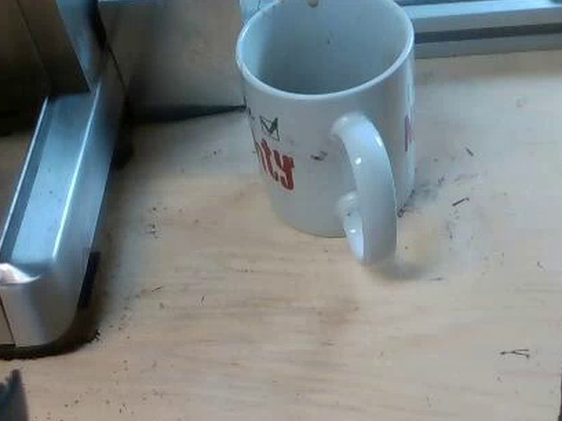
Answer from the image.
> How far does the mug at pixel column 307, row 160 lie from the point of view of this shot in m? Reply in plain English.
Roughly 0.397 metres.
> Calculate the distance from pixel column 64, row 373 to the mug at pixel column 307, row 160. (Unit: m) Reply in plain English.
Approximately 0.157 metres.
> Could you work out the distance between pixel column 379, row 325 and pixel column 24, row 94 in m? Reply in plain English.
Somewhere around 0.228 metres.
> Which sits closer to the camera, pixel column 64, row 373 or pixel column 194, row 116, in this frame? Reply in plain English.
It looks like pixel column 64, row 373 is nearer.
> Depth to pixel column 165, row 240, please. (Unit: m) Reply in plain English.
Roughly 0.460 metres.
